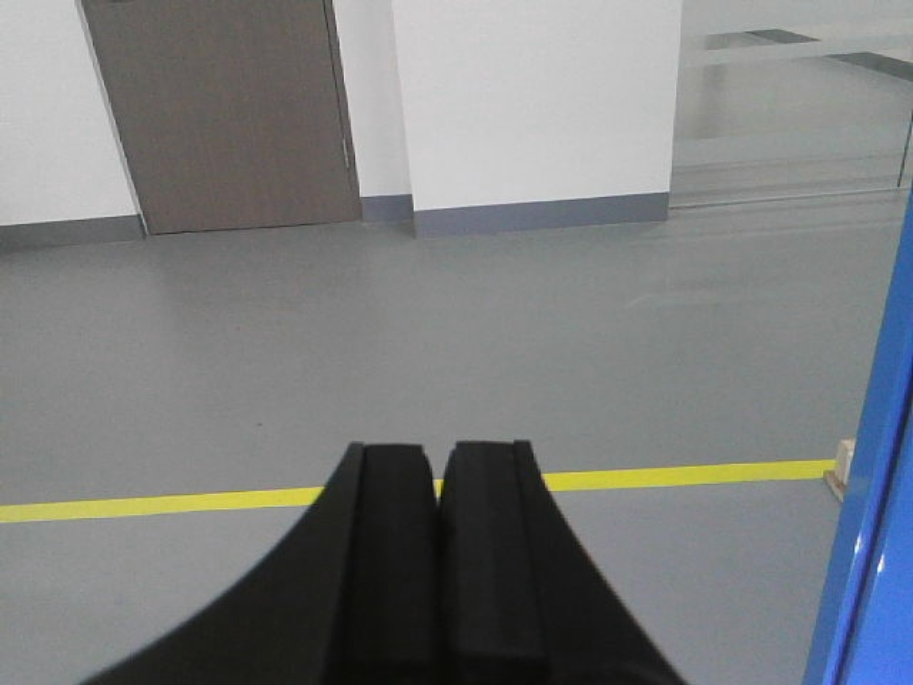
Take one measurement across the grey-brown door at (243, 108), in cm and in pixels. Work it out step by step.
Real span ≈ 89.4 cm
Edges: (114, 118), (345, 101)
Apparent span = √((345 − 114)² + (118 − 101)²) = 232 px
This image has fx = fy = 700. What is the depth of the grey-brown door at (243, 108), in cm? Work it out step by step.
Depth = focal length × real span / apparent span = 700 × 89.4 / 232 = 269.7 cm
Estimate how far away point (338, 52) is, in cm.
260.4
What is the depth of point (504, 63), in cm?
238.5
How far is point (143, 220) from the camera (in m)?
2.923
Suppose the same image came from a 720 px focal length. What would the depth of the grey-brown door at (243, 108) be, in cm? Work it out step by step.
Depth = focal length × real span / apparent span = 720 × 89.4 / 232 = 277.4 cm
